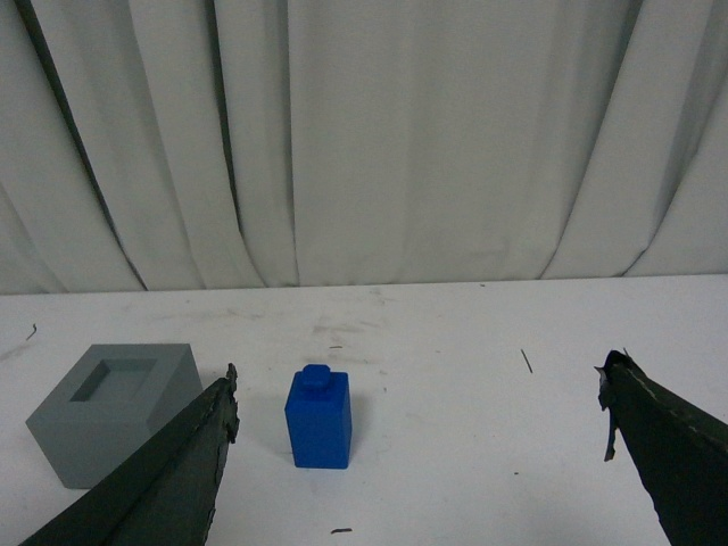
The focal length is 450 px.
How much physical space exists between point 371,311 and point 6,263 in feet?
1.619

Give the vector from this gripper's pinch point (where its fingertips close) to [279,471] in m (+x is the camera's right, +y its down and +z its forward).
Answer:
(-0.080, 0.141, 0.280)

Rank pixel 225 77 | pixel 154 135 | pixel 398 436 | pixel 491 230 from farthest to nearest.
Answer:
pixel 491 230
pixel 154 135
pixel 225 77
pixel 398 436

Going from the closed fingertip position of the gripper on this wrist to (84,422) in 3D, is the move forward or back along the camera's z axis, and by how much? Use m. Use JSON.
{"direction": "forward", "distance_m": 0.226}

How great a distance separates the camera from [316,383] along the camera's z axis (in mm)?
347

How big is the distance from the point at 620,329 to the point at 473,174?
0.254 m

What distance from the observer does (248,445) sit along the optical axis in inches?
15.95

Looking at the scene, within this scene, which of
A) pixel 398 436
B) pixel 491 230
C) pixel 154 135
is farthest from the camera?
pixel 491 230

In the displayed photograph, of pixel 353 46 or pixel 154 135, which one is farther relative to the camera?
pixel 154 135

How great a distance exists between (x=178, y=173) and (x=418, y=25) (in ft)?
0.977

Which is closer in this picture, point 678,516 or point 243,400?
point 678,516

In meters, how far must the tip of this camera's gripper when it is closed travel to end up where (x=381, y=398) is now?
0.364

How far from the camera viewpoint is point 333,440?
36.0 cm

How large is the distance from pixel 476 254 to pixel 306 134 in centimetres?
26.8

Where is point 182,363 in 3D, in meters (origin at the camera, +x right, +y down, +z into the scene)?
(-0.155, 0.072, 0.383)

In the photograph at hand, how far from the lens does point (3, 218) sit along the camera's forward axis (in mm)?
558

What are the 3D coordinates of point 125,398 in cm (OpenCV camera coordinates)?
(-18.7, 9.4, 35.2)

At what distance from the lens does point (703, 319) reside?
549mm

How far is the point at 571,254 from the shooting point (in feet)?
1.969

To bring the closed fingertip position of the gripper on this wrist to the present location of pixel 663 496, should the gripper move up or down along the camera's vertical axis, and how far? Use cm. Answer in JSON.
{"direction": "down", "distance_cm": 1.8}

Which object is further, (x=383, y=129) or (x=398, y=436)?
(x=383, y=129)

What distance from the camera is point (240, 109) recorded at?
0.467 meters

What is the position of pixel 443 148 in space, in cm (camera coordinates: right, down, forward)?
(8.7, -14.5, 50.3)

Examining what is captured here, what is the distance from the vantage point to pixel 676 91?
0.470 metres

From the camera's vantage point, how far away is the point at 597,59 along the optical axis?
46.5 centimetres

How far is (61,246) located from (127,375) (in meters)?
0.294

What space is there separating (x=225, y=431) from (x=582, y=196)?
1.785ft
